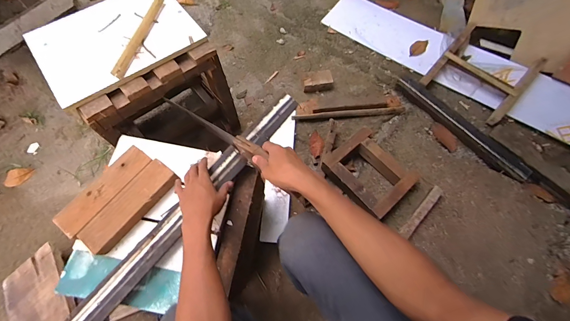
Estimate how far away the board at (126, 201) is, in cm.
56.7
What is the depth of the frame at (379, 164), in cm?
94.7
